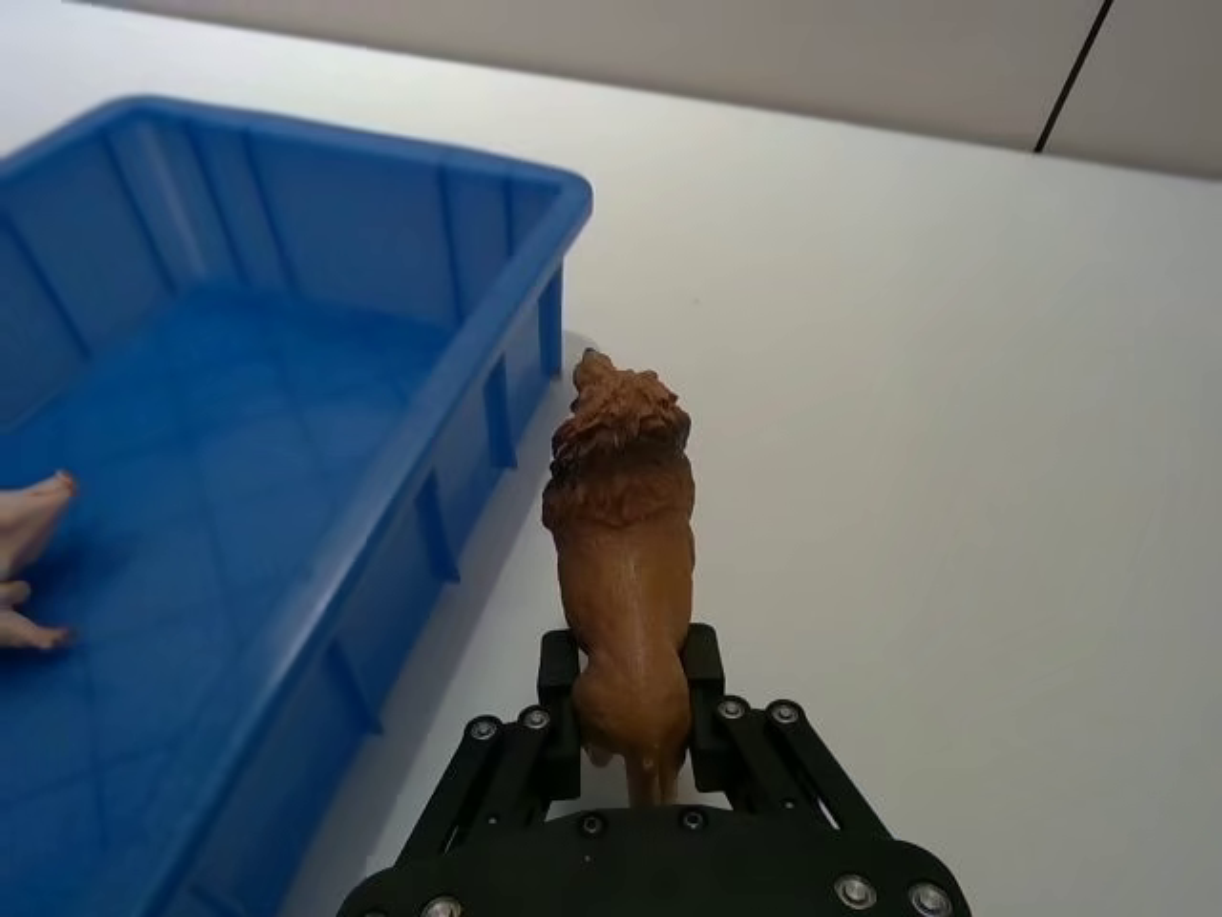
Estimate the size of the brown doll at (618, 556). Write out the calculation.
True size ≈ 8.1 cm
Opposite edges: (618, 369), (618, 753)
Apparent size = 753 − 369 = 384 px
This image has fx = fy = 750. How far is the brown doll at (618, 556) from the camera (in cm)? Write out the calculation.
Distance = focal length × true size / apparent size = 750 × 8.1 / 384 = 15.8 cm
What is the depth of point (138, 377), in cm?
27.0
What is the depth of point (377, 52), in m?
0.49
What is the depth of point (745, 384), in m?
0.29
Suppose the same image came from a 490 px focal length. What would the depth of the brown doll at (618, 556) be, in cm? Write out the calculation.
Distance = focal length × true size / apparent size = 490 × 8.1 / 384 = 10.3 cm
